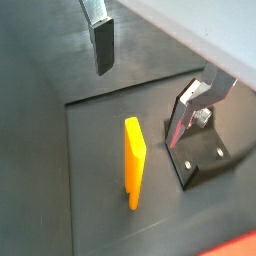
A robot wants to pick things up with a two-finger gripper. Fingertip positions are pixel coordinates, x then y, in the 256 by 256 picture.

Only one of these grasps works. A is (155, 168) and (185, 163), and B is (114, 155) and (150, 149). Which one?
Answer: B

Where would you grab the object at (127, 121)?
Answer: [[119, 159], [148, 150]]

